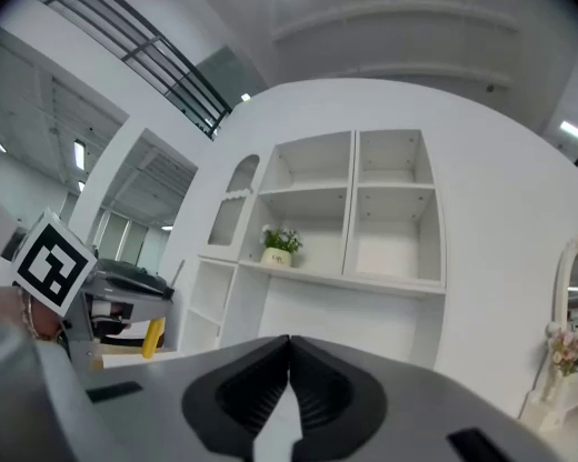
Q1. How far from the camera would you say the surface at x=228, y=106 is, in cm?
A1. 235.1 centimeters

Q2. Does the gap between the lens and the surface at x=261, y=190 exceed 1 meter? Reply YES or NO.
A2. NO

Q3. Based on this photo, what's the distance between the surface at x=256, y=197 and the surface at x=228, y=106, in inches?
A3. 103.1 inches

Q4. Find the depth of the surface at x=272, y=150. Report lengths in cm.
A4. 83.0 centimeters

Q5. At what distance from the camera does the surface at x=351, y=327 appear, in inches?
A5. 22.7 inches

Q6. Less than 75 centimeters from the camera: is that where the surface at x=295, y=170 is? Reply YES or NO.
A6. NO

